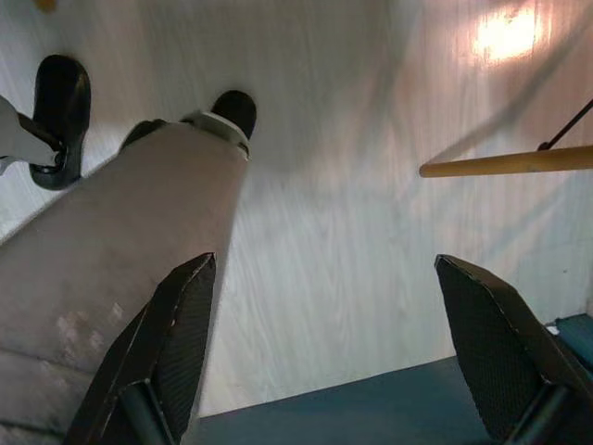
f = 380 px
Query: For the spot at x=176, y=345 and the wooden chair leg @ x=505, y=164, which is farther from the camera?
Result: The wooden chair leg @ x=505, y=164
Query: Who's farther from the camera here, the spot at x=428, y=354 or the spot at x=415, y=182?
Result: The spot at x=428, y=354
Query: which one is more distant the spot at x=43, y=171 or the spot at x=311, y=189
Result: The spot at x=311, y=189
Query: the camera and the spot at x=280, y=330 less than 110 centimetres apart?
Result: Yes
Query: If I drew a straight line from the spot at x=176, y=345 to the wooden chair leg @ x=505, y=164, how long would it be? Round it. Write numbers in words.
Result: Forty-nine centimetres
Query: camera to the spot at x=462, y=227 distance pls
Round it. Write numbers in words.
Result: Seventy-three centimetres
